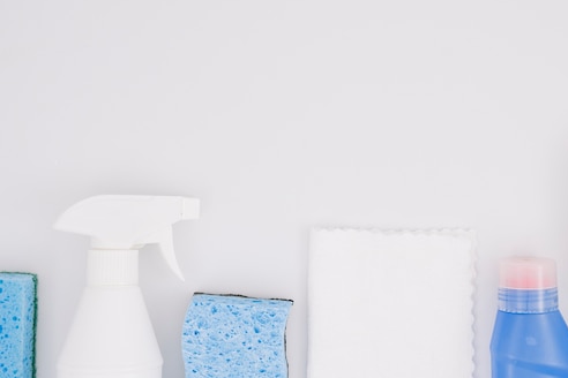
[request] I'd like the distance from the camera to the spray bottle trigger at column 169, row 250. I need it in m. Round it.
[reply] Roughly 0.99 m from the viewpoint.
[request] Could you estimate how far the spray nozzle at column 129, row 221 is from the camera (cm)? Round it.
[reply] 97 cm, roughly.
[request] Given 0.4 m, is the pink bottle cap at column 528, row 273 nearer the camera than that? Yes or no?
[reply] No
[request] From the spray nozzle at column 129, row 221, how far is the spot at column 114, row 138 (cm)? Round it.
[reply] I'd say 9 cm.
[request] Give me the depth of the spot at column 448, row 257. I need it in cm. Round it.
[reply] The depth is 99 cm.
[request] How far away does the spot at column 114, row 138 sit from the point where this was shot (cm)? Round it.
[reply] The spot at column 114, row 138 sits about 103 cm away.
